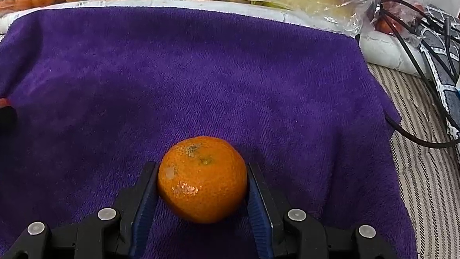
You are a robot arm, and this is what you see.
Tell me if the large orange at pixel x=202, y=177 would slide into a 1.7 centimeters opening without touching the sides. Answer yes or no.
No
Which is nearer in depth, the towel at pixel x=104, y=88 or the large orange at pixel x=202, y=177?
The large orange
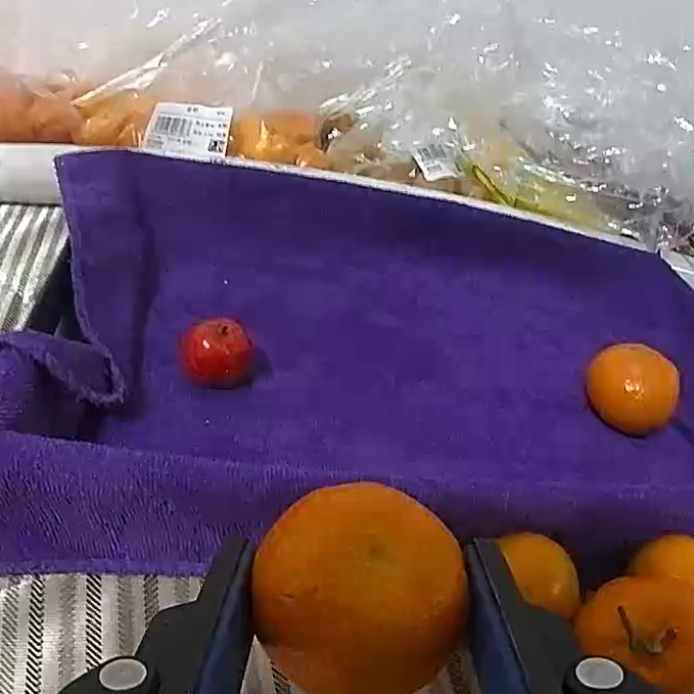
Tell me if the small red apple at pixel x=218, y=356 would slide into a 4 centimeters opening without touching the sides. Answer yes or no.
Yes
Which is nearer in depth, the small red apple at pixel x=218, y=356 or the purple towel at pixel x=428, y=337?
The small red apple
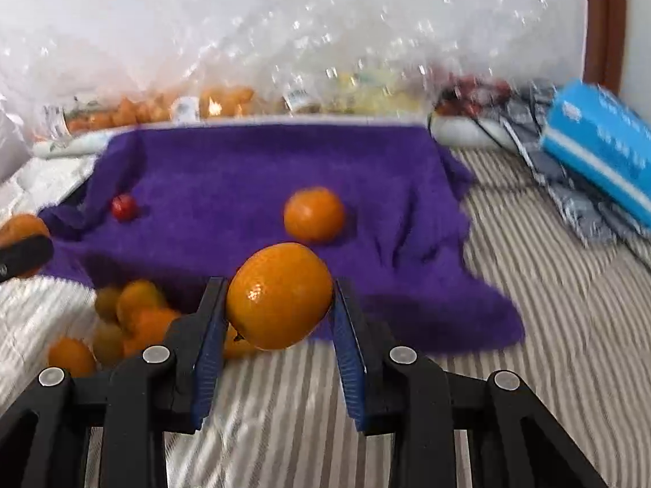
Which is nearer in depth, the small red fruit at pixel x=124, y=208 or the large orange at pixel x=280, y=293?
The large orange
